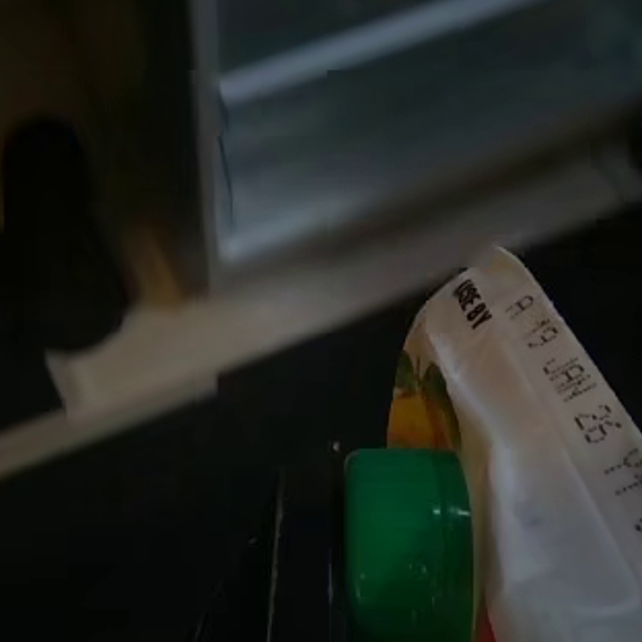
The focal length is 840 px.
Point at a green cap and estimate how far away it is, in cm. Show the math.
Position in the image: (406, 496)
Edge pixels: (346, 585), (472, 585)
Apparent span = 472 - 346 = 126 px
Actual span ≈ 1.2 cm
Distance = focal length × actual span / apparent span = 840 × 1.2 / 126 = 8.0 cm
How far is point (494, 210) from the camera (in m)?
0.810
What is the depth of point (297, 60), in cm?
49.4
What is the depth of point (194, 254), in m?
0.641
